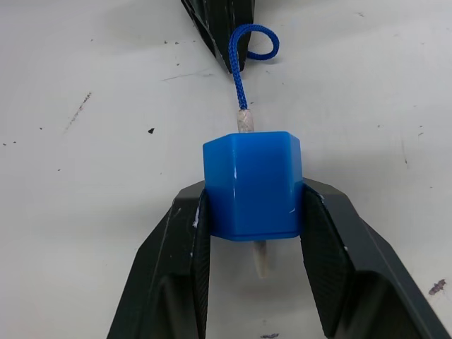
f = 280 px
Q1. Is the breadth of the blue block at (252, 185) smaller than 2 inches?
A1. yep

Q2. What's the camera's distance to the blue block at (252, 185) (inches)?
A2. 3.1 inches

